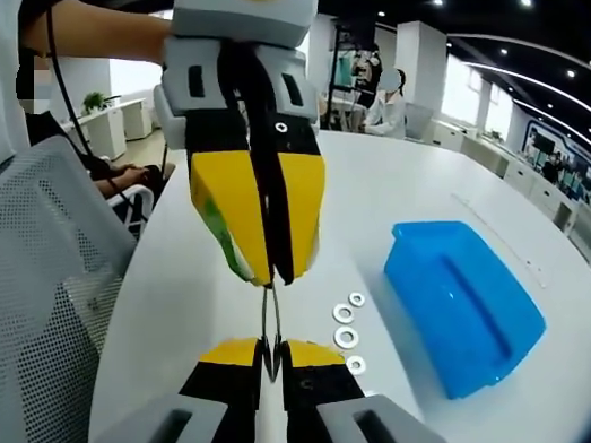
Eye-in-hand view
What distance is the blue container at <465, 301> from the camera at, in centimetres? A rough figure will do. Return JSON.
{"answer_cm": 20}

farther from camera: the surface at <461, 233> or the surface at <206, 154>? Return JSON.
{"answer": "surface at <461, 233>"}

How far does the camera sit from the surface at <253, 226>, in centimetres? A rough figure will do. Return JSON.
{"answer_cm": 7}

Guess how far the surface at <368, 219> is from the lens. In centimetres, please. A rough figure will do. Return JSON.
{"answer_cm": 32}

Would you say the surface at <450, 137> lies more than 170 cm from where the camera is? Return JSON.
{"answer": true}

What's the z-distance of the surface at <453, 138> from the camera, in centimetres? A rough figure will do. Return JSON.
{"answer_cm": 256}

what depth is the surface at <111, 149> at
In centimetres, please. A rough figure will do. Return JSON.
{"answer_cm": 241}

